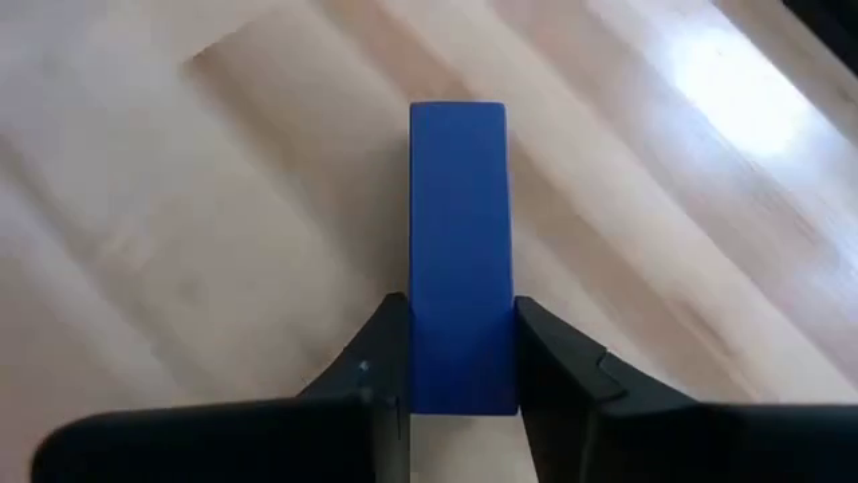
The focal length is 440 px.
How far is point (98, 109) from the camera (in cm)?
10.1
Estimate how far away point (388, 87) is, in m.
0.116
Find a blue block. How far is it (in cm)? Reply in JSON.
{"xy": [460, 277], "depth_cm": 9.1}
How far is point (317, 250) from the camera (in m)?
0.105
